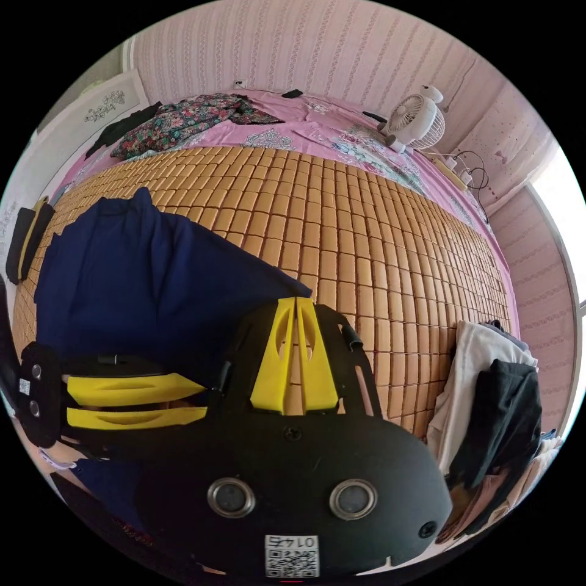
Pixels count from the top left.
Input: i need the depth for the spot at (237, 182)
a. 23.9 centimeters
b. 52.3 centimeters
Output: a
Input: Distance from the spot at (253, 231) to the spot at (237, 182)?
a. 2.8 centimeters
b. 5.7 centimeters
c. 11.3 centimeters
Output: c
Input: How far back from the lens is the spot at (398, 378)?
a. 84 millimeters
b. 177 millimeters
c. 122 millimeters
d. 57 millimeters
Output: b
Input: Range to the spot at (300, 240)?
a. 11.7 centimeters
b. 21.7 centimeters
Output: b
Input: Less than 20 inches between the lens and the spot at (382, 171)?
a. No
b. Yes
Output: b
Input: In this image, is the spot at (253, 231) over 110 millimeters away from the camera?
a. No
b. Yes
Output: b
